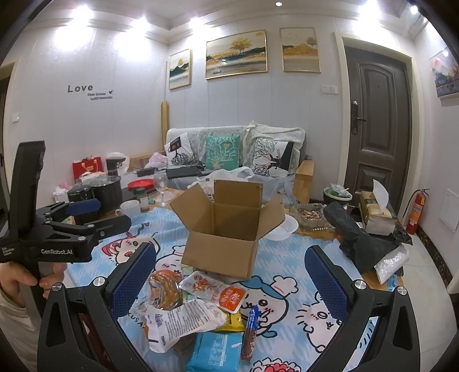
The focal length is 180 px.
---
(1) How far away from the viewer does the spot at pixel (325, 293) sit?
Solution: 78 mm.
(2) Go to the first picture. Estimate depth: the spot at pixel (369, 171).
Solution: 1545 mm.
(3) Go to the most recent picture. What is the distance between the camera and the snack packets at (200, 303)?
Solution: 228 mm.
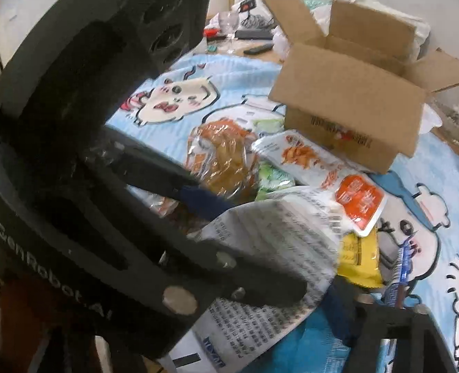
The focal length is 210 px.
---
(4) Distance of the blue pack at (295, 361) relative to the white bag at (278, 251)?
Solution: 57 mm.
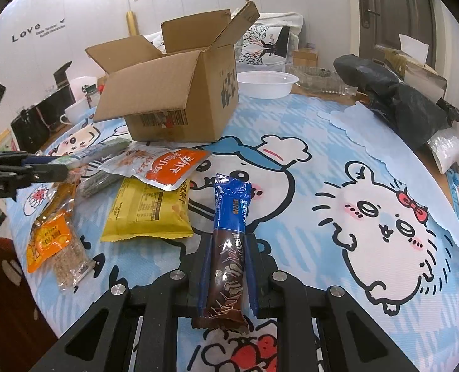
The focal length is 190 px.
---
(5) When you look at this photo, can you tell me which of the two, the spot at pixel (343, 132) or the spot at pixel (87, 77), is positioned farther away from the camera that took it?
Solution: The spot at pixel (87, 77).
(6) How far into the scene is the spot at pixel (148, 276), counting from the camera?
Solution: 116 mm.
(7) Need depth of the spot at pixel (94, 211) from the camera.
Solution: 166 mm.
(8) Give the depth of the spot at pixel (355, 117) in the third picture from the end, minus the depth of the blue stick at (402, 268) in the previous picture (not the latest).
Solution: 1323 mm.
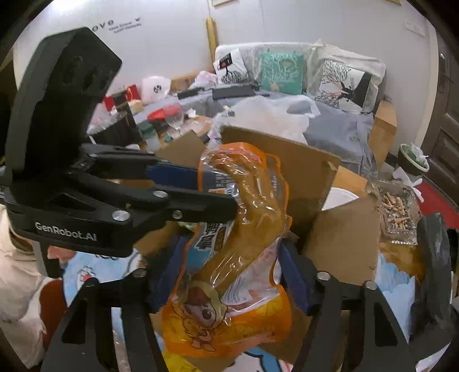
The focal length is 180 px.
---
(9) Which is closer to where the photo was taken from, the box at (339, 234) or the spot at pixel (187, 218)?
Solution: The spot at pixel (187, 218).
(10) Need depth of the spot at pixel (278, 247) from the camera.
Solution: 106 mm.
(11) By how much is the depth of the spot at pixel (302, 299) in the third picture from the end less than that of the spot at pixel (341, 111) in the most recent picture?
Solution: 851 mm.
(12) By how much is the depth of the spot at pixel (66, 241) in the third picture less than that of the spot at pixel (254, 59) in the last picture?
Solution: 1197 mm.
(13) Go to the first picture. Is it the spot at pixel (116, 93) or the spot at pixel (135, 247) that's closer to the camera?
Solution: The spot at pixel (135, 247).
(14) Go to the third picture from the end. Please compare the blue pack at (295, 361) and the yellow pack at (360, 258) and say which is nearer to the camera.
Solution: The blue pack.
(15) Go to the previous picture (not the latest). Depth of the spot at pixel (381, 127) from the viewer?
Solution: 223 mm.
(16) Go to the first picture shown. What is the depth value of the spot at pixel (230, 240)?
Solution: 328 mm.
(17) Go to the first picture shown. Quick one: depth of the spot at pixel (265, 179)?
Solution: 1533 mm.
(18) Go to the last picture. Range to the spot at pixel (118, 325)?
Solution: 184 mm.
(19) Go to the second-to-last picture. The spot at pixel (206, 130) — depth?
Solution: 218 mm.
